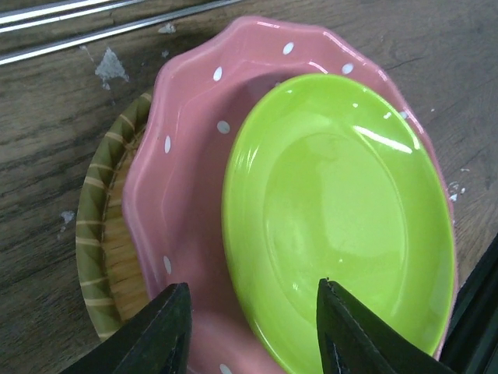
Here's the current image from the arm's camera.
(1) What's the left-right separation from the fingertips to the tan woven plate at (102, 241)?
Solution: 0.059 meters left
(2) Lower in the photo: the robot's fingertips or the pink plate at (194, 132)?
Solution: the robot's fingertips
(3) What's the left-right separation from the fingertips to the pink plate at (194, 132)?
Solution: 0.025 meters left
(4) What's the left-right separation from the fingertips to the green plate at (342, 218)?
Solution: 0.047 meters right
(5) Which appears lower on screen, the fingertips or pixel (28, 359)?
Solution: pixel (28, 359)
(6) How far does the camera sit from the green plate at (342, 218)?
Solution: 0.159 meters
